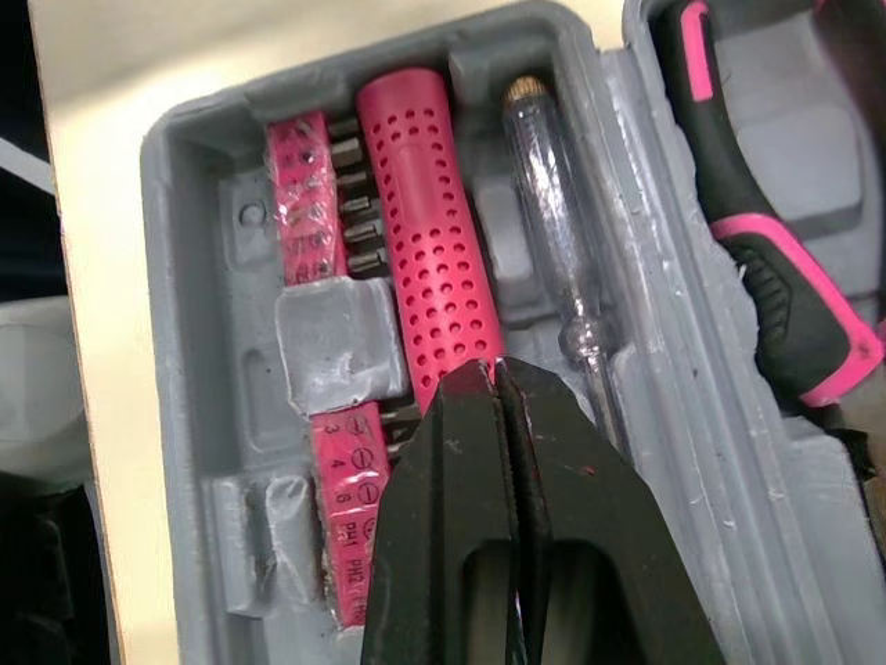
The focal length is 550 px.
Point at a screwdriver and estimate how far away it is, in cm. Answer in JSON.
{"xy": [568, 266], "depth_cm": 12.5}
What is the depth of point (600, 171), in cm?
12.1
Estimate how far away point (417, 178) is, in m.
0.12
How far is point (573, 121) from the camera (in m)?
0.13
